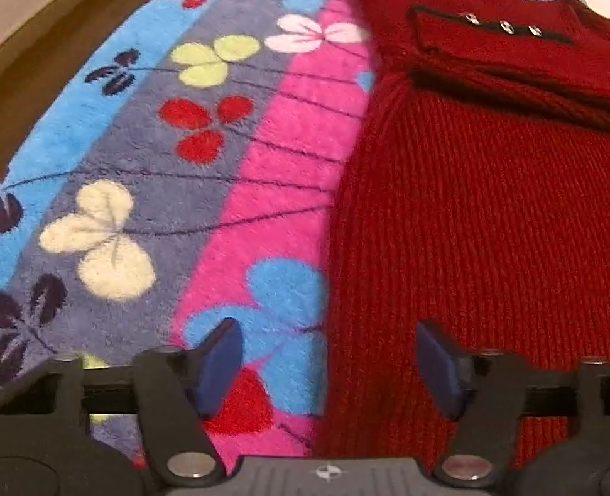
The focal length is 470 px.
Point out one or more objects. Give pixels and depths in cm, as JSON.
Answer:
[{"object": "dark red knitted sweater", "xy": [547, 198], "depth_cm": 26.4}]

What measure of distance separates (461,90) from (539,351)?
0.188m

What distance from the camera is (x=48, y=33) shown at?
1.121 metres

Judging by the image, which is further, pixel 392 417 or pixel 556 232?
pixel 556 232

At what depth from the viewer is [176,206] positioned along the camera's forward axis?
0.242m

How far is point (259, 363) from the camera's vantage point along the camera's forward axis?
0.202m

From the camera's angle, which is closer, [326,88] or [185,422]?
[185,422]

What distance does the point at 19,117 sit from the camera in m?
0.949

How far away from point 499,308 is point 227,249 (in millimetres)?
138

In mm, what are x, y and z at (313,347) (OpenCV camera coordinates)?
(4, 45, 209)

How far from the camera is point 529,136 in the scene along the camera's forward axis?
294mm

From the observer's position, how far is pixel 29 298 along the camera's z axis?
0.672 ft

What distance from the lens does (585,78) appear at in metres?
0.305

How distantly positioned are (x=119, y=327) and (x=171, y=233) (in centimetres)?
5.6

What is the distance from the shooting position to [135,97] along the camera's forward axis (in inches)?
11.25

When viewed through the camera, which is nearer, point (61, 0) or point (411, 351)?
point (411, 351)

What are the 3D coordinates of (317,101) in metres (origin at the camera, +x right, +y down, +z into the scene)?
(0.008, -0.096, 0.298)

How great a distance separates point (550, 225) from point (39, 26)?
1384mm
